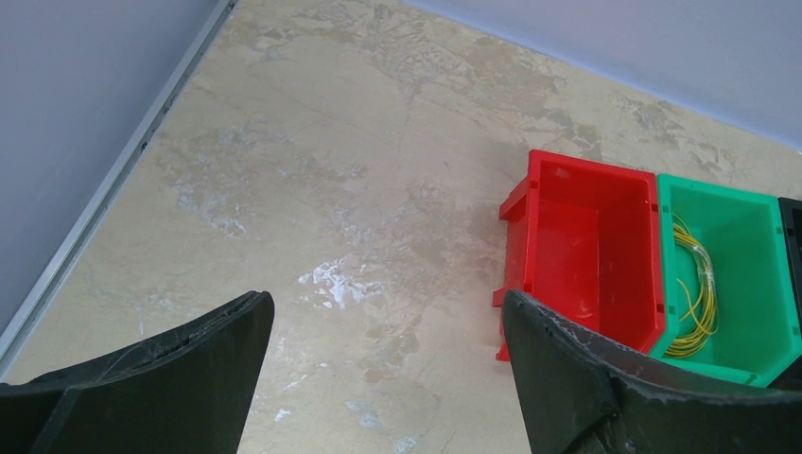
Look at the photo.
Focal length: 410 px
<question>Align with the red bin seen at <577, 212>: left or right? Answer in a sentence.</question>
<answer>Measured against the claw, the red bin seen at <577, 212> lies right.</answer>
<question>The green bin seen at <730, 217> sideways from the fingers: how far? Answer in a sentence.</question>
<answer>The off-center distance of the green bin seen at <730, 217> from the gripper centerline is 32.8 centimeters to the right.</answer>
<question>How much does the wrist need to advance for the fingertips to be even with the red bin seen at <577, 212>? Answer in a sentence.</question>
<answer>Looking down the gripper's axis, the fingertips are behind the red bin seen at <577, 212> by 22.1 centimeters.</answer>
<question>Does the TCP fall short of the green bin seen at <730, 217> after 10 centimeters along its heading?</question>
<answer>yes</answer>
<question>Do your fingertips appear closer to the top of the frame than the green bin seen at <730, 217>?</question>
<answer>No.</answer>
